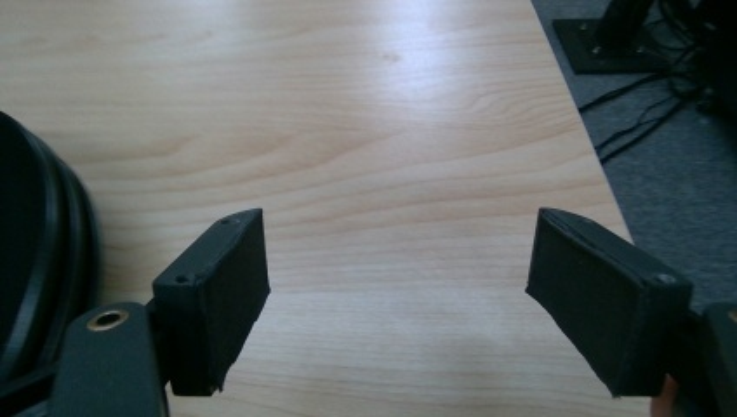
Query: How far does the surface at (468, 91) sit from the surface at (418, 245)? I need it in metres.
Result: 0.100
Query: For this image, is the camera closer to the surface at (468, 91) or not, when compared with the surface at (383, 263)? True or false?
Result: False.
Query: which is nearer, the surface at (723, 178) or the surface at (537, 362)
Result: surface at (537, 362)
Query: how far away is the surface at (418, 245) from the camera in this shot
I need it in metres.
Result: 0.156
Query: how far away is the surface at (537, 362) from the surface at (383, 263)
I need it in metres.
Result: 0.065
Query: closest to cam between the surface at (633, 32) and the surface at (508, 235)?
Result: surface at (508, 235)
